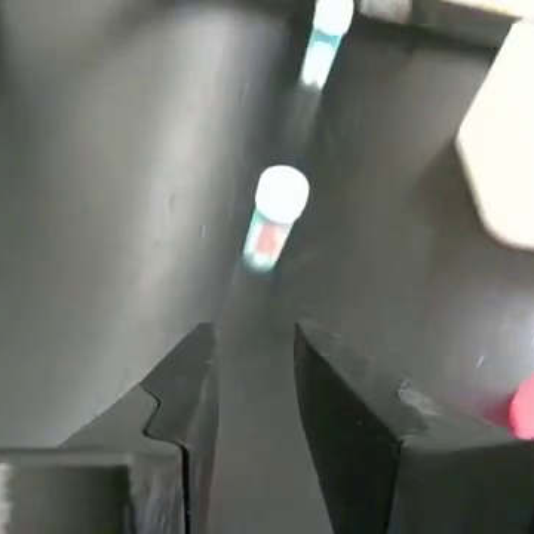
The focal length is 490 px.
What would you say the width of the white cap located at (279, 192) is (inches)? Round it.
approx. 1 inch
